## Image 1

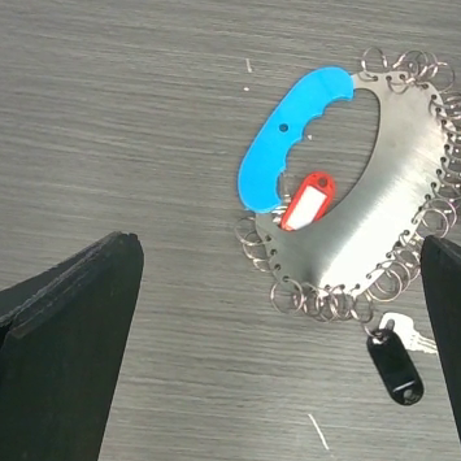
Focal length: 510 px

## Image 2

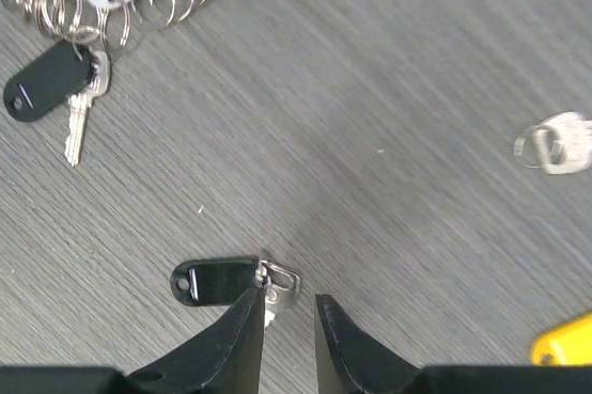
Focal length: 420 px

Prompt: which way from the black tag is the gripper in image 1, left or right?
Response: left

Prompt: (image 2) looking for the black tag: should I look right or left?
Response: left

